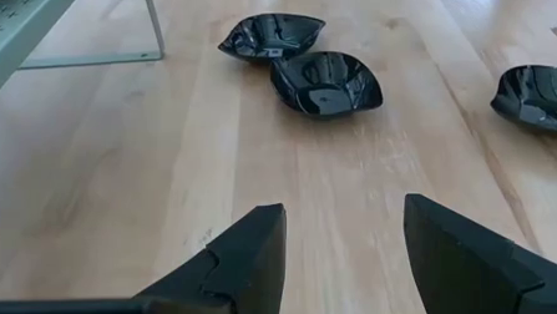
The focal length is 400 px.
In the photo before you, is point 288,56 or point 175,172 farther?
point 288,56

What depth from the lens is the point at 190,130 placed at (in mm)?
342

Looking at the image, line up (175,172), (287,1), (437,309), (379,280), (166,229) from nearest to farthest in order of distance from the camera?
(437,309)
(379,280)
(166,229)
(175,172)
(287,1)

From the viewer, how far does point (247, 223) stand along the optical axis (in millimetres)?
88

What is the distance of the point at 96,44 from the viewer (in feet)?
1.500

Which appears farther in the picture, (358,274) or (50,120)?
(50,120)

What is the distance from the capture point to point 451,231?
0.079 meters

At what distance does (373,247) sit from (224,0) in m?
0.386

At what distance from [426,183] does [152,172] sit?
20.2 cm

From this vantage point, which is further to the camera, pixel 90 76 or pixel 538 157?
pixel 90 76

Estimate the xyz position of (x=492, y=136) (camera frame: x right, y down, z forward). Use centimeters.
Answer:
(16.9, -1.6, 30.7)

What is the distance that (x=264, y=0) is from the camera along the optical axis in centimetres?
50.0

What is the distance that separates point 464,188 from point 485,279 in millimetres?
230

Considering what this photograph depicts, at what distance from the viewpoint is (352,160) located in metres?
0.302

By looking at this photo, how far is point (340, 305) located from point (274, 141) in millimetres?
141

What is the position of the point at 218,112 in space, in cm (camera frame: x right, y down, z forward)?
(-5.2, -3.9, 35.5)

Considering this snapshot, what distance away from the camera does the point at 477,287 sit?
0.222 feet

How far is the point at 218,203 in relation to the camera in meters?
0.285

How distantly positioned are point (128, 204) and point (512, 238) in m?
0.256

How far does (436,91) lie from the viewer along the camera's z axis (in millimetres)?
351

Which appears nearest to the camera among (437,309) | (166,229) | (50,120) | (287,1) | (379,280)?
(437,309)

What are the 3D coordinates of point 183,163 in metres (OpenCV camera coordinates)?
(-0.072, 0.005, 0.315)

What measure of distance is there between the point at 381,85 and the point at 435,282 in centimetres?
30.0
